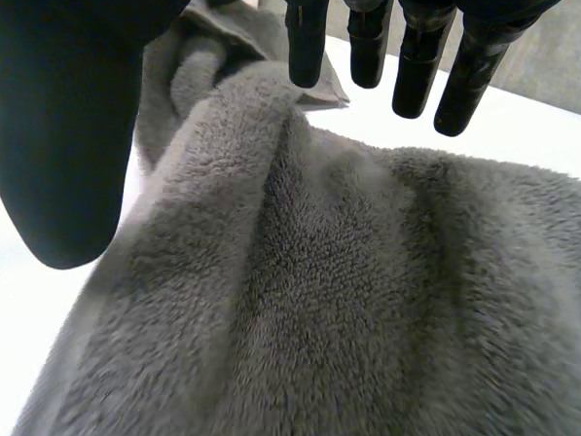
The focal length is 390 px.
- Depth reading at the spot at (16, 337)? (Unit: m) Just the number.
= 0.246
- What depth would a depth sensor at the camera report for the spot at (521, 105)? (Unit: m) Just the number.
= 0.566
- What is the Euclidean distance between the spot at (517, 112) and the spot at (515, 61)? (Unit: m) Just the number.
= 0.136
